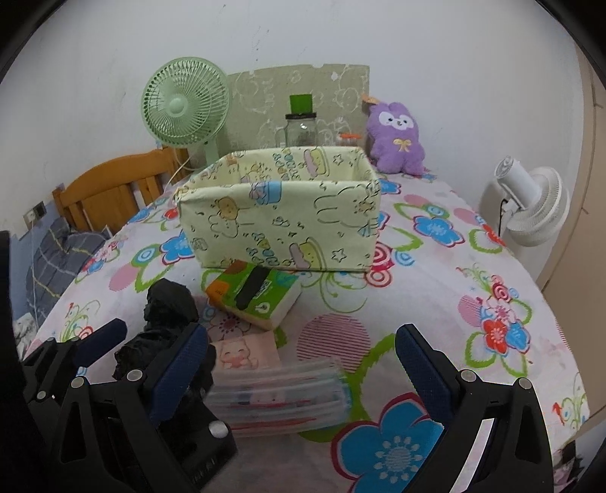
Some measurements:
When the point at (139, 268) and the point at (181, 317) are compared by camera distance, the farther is the point at (139, 268).
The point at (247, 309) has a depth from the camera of 18.2 cm.
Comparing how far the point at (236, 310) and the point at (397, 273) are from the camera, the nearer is the point at (236, 310).
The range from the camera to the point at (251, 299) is 18.8 cm.
